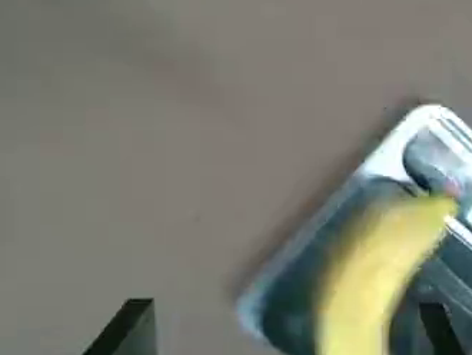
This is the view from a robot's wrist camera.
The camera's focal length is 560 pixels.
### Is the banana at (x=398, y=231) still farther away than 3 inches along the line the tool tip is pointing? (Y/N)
Y

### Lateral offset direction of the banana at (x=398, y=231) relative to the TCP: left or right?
right

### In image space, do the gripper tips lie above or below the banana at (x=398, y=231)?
below

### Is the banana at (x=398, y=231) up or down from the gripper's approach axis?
down

